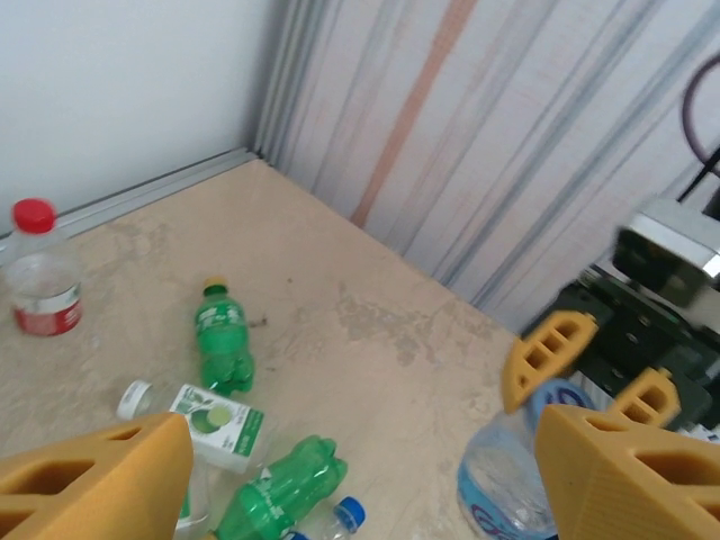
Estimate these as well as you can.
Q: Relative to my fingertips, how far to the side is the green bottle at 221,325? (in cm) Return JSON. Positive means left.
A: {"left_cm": 16.1}
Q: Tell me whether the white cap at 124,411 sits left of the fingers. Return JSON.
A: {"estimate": true}
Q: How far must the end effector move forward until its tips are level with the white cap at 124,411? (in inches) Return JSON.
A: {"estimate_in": 10.1}
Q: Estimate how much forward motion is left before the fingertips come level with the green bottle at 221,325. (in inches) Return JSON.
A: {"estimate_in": 14.2}
